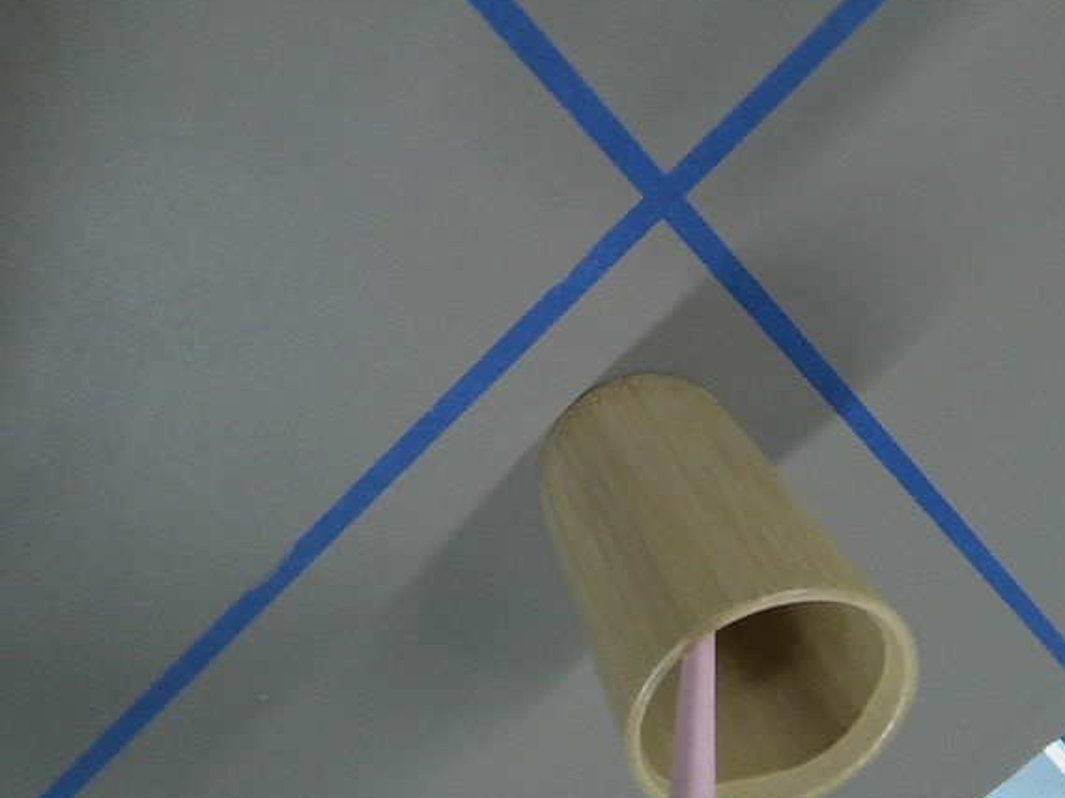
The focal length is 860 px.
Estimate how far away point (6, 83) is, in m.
0.23
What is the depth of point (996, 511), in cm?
38.6
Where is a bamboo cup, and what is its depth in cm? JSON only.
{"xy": [686, 541], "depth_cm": 22.7}
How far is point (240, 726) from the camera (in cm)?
33.8
